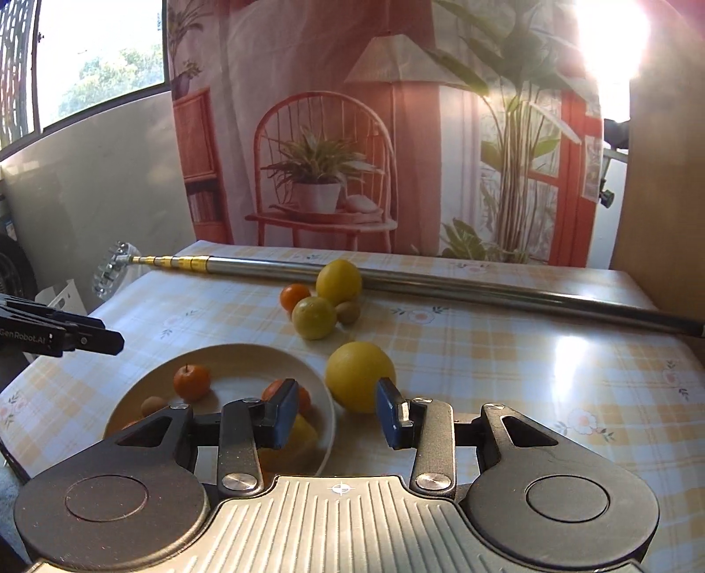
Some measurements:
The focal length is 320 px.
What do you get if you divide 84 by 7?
84 divided by 7 is 12.
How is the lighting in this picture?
Bright light glares in at the upper right and reflects off the tablecloth, while the gripper in front is darker.
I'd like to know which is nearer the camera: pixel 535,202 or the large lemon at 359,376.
large lemon at 359,376
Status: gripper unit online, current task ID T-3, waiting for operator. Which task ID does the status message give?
The task ID is T-3.
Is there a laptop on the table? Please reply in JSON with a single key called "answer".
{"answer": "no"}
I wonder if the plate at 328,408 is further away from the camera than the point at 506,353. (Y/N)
N
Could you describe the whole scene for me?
A gripper reaches over a table with a checked, floral cloth, where round yellow, orange and greenish fruit-like items sit on and beside a plate. A long metal pole lies across the back of the table. Behind it hangs a printed backdrop showing a red chair, a lamp and potted plants, with a window on the left.
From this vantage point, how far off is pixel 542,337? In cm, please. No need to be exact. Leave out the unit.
32
